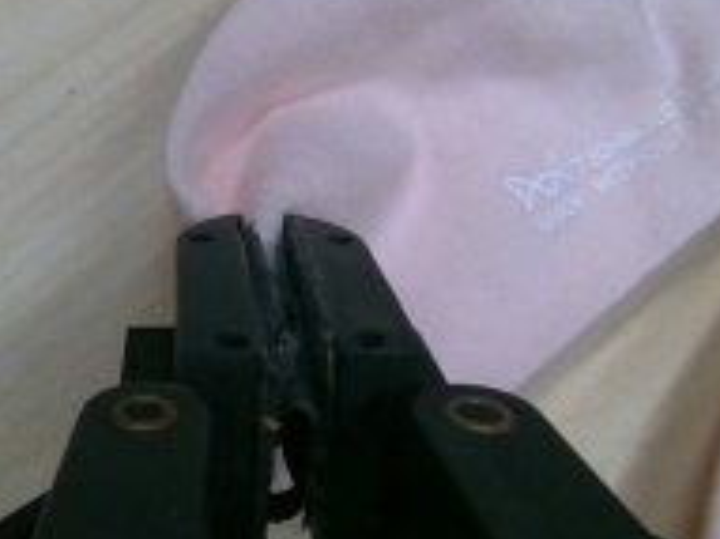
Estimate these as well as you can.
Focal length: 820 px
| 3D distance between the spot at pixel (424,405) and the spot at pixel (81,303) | 6.4 centimetres. |
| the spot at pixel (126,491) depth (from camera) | 6.0 centimetres. |
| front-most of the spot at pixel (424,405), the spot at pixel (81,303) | The spot at pixel (424,405). |
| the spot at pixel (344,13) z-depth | 11.3 centimetres. |
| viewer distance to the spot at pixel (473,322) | 11.5 centimetres. |
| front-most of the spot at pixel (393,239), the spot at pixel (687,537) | The spot at pixel (393,239). |
